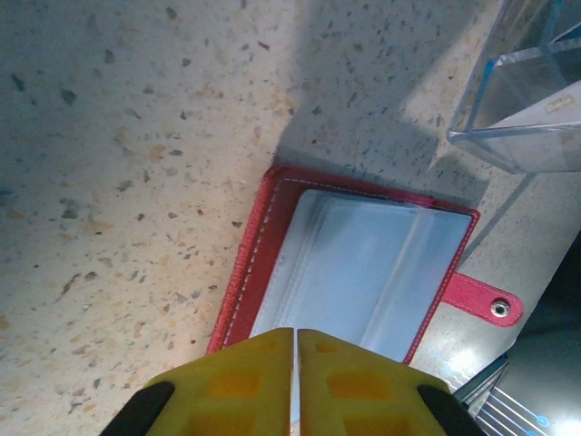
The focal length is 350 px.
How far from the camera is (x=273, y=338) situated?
0.268ft

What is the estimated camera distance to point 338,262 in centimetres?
11.5

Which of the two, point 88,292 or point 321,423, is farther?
point 88,292

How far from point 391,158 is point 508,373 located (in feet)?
2.314

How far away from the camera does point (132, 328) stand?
3.43 inches

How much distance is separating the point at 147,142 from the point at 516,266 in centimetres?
39.3

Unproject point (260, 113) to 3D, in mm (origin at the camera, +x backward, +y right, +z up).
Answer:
(-85, -7, 25)

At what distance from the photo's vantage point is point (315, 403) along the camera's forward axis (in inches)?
2.24

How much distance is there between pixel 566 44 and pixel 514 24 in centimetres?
2.0

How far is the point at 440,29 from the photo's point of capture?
116 millimetres

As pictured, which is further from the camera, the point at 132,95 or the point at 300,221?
the point at 300,221

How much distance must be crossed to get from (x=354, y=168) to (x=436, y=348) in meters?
0.229

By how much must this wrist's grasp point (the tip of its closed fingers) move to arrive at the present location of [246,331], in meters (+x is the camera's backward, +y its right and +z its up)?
(-0.011, -0.014, 0.001)

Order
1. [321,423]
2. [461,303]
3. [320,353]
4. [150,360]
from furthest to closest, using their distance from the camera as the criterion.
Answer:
[461,303]
[150,360]
[320,353]
[321,423]

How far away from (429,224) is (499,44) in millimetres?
76

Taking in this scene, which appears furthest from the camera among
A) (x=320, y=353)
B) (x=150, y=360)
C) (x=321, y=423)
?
(x=150, y=360)

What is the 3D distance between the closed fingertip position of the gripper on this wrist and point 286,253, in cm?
2.5

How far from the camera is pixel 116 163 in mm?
69

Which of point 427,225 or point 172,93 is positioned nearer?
point 172,93

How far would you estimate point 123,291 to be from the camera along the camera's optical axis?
8.1cm

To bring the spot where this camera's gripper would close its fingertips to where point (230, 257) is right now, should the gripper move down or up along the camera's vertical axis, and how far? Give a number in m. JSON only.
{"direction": "up", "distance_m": 0.023}

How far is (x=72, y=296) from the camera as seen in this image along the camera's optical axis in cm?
7.4

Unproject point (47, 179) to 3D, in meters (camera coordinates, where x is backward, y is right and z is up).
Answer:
(-0.062, -0.043, 0.007)

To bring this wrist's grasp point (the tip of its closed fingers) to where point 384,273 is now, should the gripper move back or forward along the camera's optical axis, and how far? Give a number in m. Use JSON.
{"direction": "forward", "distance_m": 0.050}

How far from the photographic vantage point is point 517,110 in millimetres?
140

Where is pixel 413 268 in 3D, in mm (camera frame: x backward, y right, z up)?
(-163, 57, -23)

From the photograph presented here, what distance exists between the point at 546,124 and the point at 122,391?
0.545 ft
